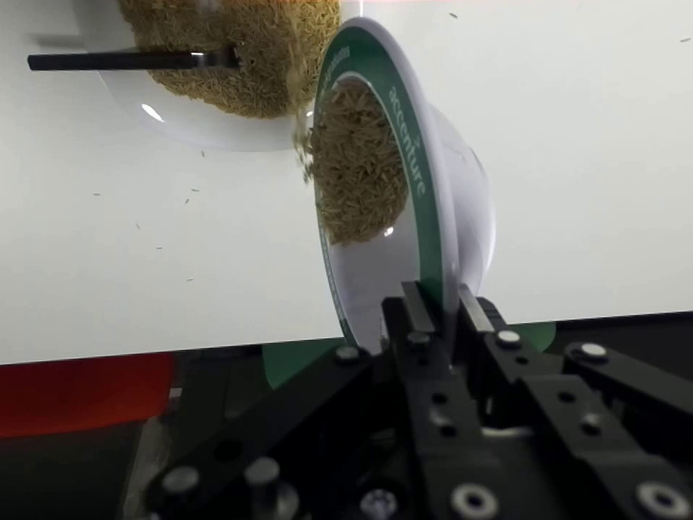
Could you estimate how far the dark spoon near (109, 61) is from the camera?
36.8 centimeters
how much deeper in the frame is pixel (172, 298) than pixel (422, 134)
51.6 centimeters
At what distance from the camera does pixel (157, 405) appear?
86.7 centimeters
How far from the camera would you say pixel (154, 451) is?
230.1 centimeters
